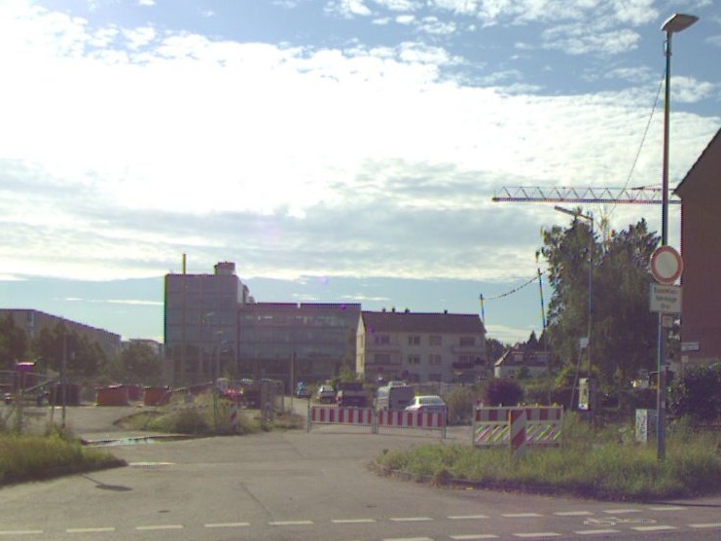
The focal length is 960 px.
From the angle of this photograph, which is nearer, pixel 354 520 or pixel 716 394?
pixel 354 520

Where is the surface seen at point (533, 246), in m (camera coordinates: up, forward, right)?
(1.44, 62.45, 11.38)

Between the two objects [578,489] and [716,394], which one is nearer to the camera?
[578,489]

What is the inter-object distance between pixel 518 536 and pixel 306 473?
8.21 meters

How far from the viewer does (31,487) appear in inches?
563

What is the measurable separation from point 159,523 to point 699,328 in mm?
31061

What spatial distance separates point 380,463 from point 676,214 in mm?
24915

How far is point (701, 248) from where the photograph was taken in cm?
3745

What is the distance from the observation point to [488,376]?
4420cm

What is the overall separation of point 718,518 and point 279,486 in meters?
6.84

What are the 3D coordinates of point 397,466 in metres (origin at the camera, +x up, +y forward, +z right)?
(-3.47, 17.39, 0.68)

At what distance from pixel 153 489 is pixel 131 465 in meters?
5.48

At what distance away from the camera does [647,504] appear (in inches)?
475

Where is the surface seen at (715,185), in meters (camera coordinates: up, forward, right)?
(3.17, 36.99, 13.84)

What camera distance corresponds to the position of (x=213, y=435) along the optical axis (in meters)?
29.3

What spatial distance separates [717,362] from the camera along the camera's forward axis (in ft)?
101

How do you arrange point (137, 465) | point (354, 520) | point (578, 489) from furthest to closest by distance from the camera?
point (137, 465) → point (578, 489) → point (354, 520)

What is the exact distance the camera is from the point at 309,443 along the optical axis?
25.7 meters

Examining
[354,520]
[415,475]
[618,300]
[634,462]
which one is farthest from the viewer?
[618,300]

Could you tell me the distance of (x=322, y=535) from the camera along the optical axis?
31.1ft

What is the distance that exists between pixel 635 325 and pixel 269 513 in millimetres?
48561

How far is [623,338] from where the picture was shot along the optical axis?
190 feet

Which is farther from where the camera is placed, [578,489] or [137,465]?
[137,465]
